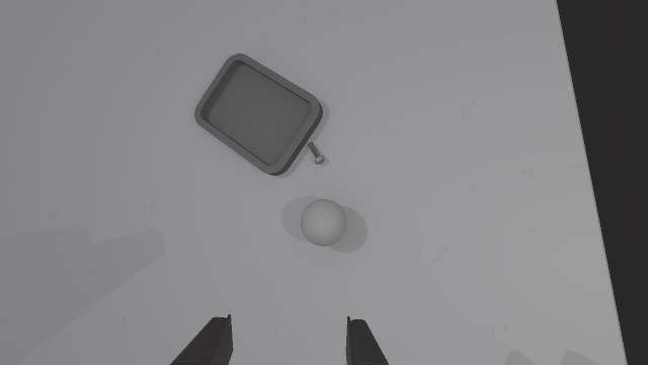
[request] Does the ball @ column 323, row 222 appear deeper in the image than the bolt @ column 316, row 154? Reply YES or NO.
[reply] NO.
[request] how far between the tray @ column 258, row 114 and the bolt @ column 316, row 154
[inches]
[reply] Estimated: 3.3 inches.
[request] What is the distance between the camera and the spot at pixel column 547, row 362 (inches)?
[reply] It's about 9.9 inches away.
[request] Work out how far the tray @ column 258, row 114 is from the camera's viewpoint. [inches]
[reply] Looks like 13.6 inches.
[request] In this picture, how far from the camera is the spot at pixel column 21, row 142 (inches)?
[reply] The spot at pixel column 21, row 142 sits about 17.3 inches away.
